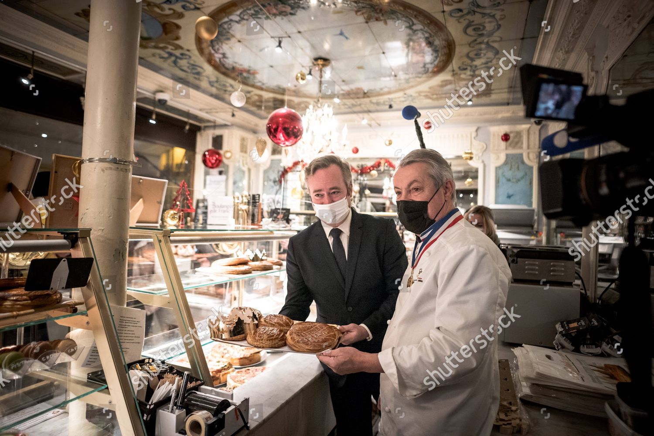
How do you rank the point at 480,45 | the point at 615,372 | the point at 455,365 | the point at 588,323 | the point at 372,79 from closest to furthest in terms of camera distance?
the point at 455,365
the point at 615,372
the point at 588,323
the point at 480,45
the point at 372,79

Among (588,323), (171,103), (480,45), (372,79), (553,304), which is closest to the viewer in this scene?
(588,323)

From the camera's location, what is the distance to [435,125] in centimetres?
863

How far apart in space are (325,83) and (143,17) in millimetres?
3342

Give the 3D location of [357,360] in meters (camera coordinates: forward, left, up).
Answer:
(1.34, -0.11, -0.51)

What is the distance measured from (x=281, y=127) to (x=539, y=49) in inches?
159

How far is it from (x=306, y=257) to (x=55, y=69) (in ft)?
22.2

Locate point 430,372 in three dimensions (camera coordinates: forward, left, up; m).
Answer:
(1.22, -0.34, -0.50)

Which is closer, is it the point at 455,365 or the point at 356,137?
the point at 455,365

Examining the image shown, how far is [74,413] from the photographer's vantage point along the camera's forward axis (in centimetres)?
151

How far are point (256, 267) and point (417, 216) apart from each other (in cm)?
136

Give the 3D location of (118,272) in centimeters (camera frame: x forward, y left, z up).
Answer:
(164, 91, -24)

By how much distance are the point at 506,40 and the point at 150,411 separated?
6062 millimetres

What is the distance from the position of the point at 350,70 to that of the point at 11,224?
6.07 metres

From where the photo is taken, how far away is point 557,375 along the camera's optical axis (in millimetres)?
1564

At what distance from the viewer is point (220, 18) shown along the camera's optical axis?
5102 millimetres

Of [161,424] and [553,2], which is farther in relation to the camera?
[553,2]

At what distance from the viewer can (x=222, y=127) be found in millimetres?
10086

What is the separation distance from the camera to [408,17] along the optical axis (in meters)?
4.84

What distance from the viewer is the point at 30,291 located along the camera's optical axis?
1.15 meters

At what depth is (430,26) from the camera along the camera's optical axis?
5047mm

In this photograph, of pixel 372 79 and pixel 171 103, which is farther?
pixel 171 103

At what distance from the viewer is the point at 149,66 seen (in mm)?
6867
